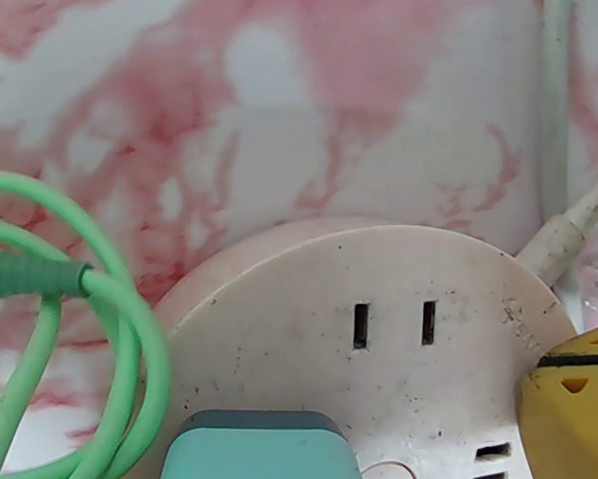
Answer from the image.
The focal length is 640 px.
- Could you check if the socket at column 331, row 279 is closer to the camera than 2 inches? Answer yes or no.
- No.
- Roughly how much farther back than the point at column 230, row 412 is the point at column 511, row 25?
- It's 1.4 inches farther away.
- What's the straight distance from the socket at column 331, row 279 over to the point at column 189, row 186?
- It comes to 1.6 inches.
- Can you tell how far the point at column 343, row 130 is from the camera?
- Depth: 5.1 inches.
